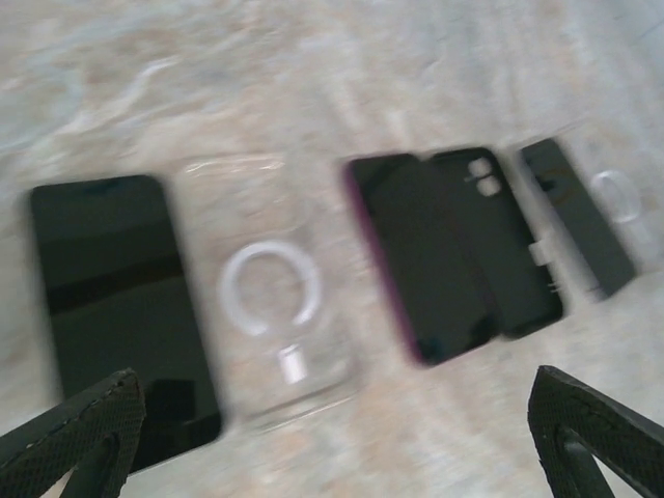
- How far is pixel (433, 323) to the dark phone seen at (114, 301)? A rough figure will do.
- ~18 centimeters
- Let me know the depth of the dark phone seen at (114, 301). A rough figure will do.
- ~20 centimeters
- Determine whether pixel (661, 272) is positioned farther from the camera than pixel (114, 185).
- Yes
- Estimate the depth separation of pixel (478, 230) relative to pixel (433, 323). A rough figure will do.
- ~5 centimeters
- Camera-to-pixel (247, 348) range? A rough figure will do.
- ~22 centimeters
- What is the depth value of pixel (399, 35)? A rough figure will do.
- ~37 centimeters
